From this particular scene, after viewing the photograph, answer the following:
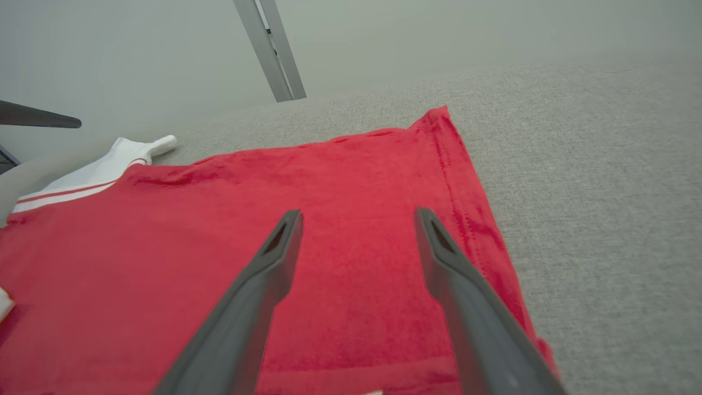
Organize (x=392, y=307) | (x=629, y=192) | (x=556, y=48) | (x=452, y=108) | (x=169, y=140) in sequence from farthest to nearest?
(x=556, y=48) > (x=169, y=140) > (x=452, y=108) > (x=629, y=192) > (x=392, y=307)

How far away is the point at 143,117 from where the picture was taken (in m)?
0.73

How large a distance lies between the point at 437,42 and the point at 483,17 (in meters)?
0.09

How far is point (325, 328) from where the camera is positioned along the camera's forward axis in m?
0.13

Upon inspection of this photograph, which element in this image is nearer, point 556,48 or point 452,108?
point 452,108

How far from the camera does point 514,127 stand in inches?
8.08

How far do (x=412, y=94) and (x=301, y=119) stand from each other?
0.377ft

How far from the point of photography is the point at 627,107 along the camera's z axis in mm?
199

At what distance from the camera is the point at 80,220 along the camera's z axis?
0.766 feet

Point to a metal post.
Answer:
(268, 45)

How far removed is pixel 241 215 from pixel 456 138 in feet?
0.52

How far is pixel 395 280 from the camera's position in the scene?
5.33 inches

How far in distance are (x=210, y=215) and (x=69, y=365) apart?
109mm

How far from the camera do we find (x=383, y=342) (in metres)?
0.12

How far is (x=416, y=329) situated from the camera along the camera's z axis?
11.8 cm

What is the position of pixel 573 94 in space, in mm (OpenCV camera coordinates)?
(181, -84, 224)

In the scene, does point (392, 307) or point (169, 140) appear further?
point (169, 140)

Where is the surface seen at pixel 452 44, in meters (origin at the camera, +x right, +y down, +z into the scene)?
(0.204, -0.306, 0.557)
